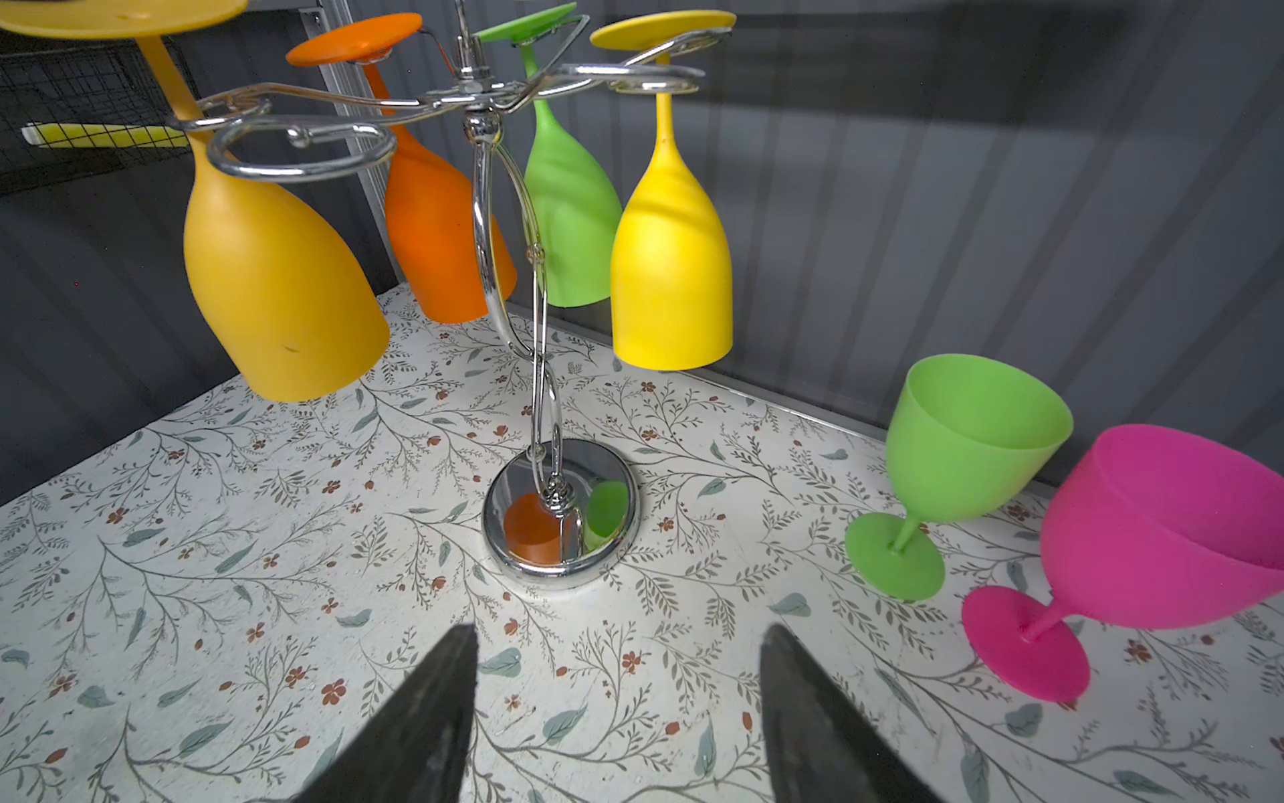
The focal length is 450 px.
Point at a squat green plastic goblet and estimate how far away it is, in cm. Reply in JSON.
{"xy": [1014, 427], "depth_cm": 29.4}
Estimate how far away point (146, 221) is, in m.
0.52
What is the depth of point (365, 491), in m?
0.46
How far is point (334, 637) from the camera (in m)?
0.35
